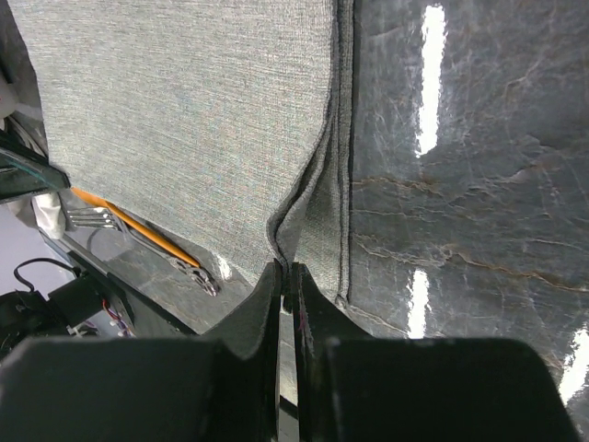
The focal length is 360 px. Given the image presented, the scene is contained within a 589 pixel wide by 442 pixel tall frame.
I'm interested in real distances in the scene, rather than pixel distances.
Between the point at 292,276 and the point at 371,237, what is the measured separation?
0.131 ft

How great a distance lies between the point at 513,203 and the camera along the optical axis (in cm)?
10.6

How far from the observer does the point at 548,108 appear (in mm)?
90

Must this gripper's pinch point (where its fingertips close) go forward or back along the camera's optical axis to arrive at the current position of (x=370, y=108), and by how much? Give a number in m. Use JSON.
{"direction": "back", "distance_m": 0.027}

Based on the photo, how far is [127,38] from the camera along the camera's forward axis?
18.8 centimetres

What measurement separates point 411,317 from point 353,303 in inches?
1.19

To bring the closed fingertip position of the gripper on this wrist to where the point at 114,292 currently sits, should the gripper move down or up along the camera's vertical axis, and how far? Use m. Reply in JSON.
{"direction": "down", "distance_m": 0.076}

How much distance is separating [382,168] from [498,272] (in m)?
0.052

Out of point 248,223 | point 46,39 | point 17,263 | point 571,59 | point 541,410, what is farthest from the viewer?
point 17,263

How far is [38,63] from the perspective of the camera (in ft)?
0.830

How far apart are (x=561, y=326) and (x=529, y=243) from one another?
0.100 feet

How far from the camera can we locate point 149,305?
0.436 m

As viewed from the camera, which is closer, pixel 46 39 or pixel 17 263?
pixel 46 39

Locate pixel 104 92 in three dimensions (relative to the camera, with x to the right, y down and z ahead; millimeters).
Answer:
(-117, -80, 221)

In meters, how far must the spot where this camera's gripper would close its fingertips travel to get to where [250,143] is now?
0.059

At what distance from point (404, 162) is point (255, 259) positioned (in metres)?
0.095

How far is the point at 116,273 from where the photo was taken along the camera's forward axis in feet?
1.560

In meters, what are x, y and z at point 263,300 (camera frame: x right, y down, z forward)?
(-0.008, 0.022, 0.102)

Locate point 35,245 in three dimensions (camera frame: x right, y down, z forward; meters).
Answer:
(-0.547, 0.050, 0.757)

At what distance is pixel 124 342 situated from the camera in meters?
0.035

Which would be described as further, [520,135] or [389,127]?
[389,127]

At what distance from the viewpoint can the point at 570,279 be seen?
0.105m

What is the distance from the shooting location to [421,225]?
130mm

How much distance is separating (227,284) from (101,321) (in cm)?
52.7

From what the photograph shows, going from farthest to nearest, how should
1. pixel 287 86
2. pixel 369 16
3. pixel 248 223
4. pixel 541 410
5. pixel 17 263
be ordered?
pixel 17 263 → pixel 248 223 → pixel 287 86 → pixel 369 16 → pixel 541 410

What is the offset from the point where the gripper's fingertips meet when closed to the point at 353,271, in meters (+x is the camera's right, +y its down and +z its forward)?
(0.030, 0.002, 0.016)
